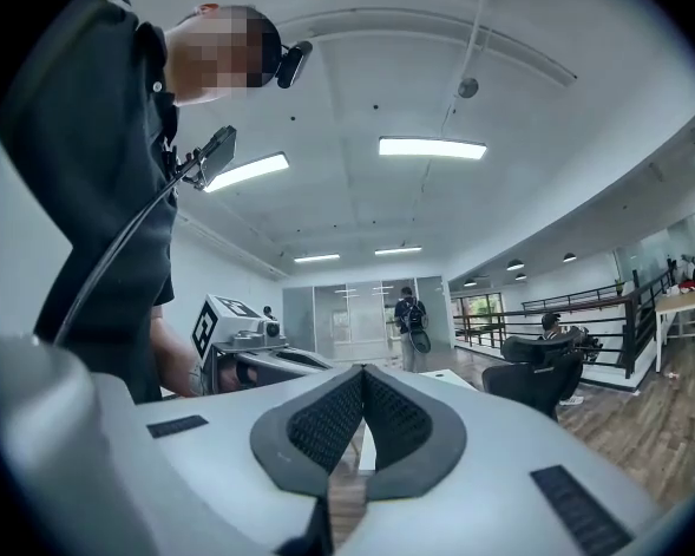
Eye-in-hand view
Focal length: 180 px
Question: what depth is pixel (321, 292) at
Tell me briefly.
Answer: The distance between the lens and pixel (321, 292) is 5.53 meters.

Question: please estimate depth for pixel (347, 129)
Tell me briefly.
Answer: The camera is separated from pixel (347, 129) by 2.00 meters.

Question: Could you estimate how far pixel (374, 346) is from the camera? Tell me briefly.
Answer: The scene depth at pixel (374, 346) is 4.88 meters.

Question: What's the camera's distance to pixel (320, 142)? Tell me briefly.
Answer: The distance from the camera to pixel (320, 142) is 2.20 meters.

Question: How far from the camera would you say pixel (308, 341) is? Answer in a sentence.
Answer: The estimated depth of pixel (308, 341) from the camera is 5.28 meters.

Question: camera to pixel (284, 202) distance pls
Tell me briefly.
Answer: The z-distance from the camera to pixel (284, 202) is 3.49 meters.

